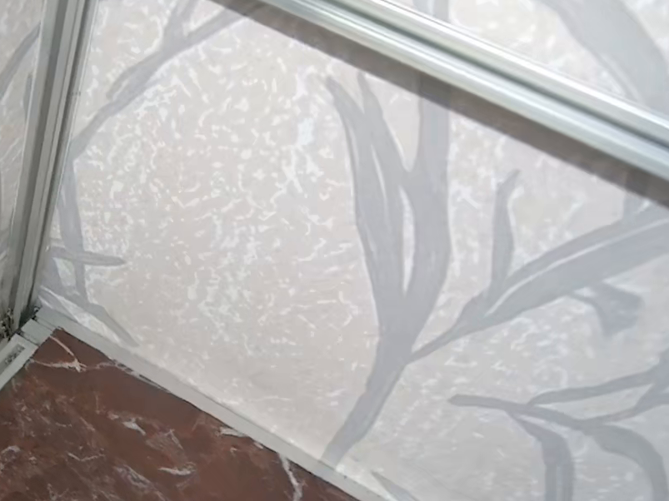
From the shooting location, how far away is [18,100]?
1.476 ft

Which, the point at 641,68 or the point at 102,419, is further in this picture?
the point at 102,419

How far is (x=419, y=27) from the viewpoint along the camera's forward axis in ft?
1.447

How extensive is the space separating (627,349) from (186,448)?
0.384m

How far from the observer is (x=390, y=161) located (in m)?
0.505

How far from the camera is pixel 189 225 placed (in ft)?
1.787

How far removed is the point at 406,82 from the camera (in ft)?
1.570

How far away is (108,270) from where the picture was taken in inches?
22.62

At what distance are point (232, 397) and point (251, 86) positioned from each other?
12.64 inches

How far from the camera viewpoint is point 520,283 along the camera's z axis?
54.0cm

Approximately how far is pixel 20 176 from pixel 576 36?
1.535 feet

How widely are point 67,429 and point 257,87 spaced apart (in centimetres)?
33.9

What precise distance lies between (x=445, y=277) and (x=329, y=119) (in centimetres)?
16.6

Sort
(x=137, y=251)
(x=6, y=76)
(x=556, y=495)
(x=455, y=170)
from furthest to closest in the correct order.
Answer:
(x=556, y=495) → (x=137, y=251) → (x=455, y=170) → (x=6, y=76)

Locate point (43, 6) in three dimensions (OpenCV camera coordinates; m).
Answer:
(-0.242, -0.196, 0.432)

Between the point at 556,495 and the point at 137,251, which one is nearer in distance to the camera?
the point at 137,251

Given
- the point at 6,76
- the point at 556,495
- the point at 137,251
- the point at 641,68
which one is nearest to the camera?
the point at 6,76

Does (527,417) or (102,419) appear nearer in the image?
(102,419)

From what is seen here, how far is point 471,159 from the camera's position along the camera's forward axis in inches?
19.71

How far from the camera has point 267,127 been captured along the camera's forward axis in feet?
1.639

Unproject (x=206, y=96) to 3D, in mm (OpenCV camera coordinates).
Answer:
(-114, -128, 491)

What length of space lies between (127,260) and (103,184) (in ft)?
0.271

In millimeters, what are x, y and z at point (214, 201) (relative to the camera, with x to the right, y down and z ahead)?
(-116, -44, 532)
